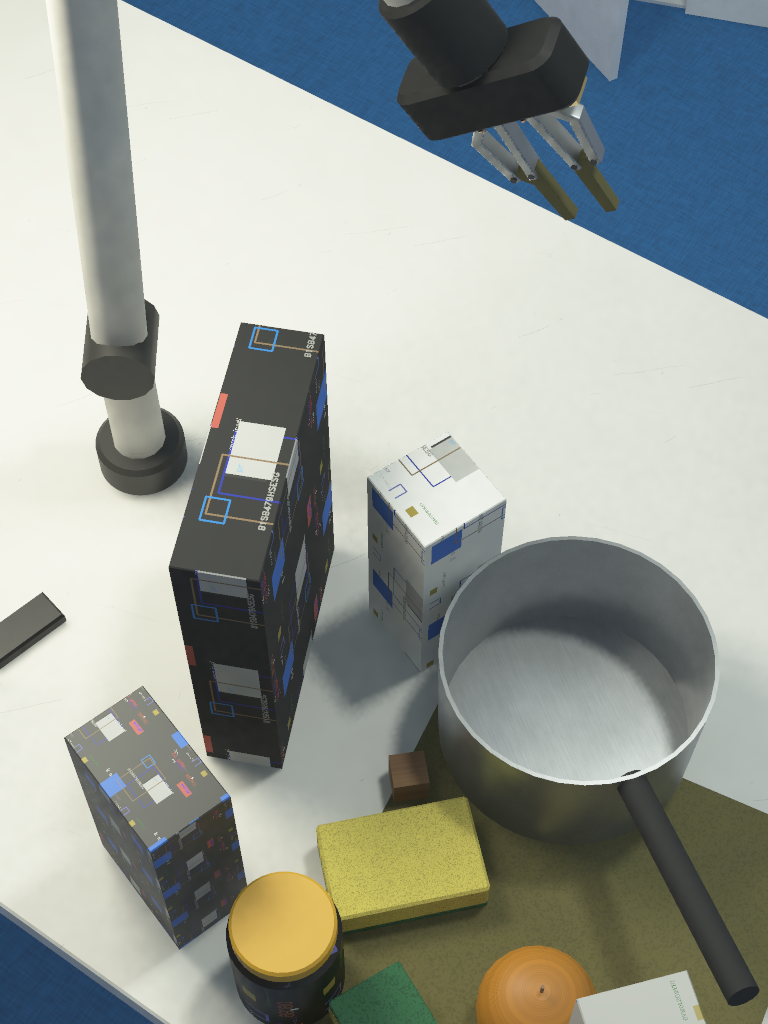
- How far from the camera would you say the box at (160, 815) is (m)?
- about 1.09 meters
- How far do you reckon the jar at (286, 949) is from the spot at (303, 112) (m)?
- about 0.88 meters
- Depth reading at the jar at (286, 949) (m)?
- about 1.12 meters
